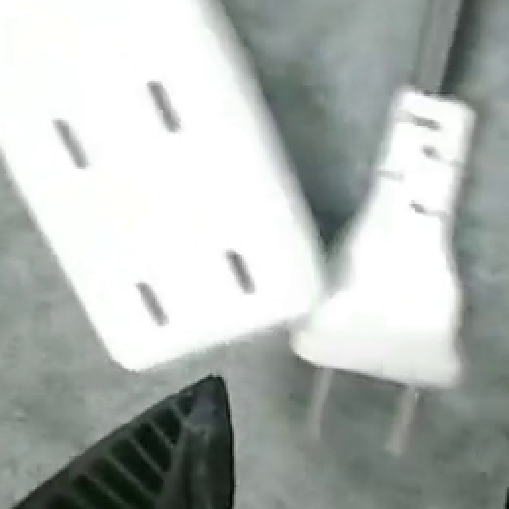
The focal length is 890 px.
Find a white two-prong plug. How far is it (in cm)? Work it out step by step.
Pixel: (388, 321)
Endpoints: (338, 246), (461, 299)
Size in the image = sqrt((461 - 338)**2 + (299 - 246)**2) = 134 px
True size ~ 2.1 cm
Distance = focal length * true size / size in the image = 890 * 2.1 / 134 = 13.9 cm
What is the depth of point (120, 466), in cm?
11.1
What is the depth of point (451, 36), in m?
0.126
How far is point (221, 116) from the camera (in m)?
0.116
